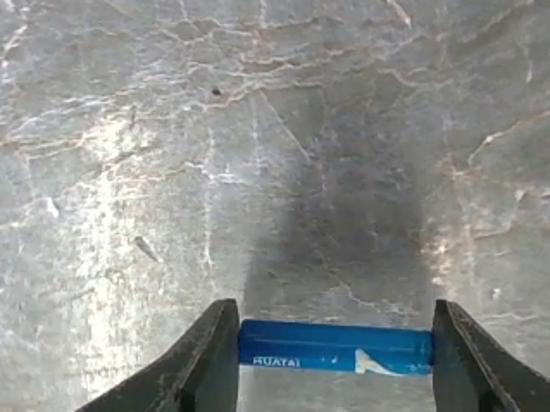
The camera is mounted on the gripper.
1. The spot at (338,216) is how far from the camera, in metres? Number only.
0.163
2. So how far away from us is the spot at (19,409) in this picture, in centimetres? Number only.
17.4
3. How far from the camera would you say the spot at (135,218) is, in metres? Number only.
0.166
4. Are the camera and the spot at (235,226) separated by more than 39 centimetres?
no
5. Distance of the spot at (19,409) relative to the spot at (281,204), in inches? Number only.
3.3
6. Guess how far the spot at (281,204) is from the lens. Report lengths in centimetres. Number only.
16.3
